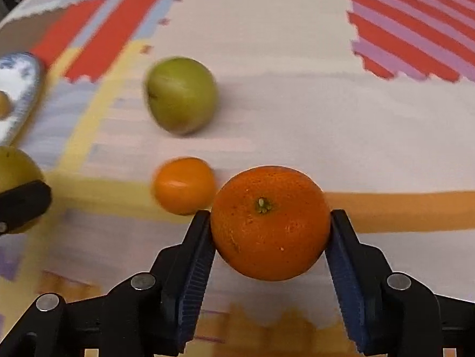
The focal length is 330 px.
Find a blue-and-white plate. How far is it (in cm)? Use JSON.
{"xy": [17, 73], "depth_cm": 28.5}
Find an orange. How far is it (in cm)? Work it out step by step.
Pixel: (269, 214)
Edges: (211, 223), (329, 223)
Span in the image = 329 - 211 = 118 px
Actual span: about 3.8 cm
Depth = focal length * actual span / span in the image = 330 * 3.8 / 118 = 10.6 cm
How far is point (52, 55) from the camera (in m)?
0.311
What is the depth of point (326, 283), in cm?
15.1
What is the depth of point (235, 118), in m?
0.227
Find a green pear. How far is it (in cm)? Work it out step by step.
Pixel: (182, 95)
Edges: (171, 58), (192, 131)
Span in the image = sqrt((192 - 171)^2 + (131 - 58)^2) = 76 px
Actual span: about 4.8 cm
Depth = focal length * actual span / span in the image = 330 * 4.8 / 76 = 20.8 cm
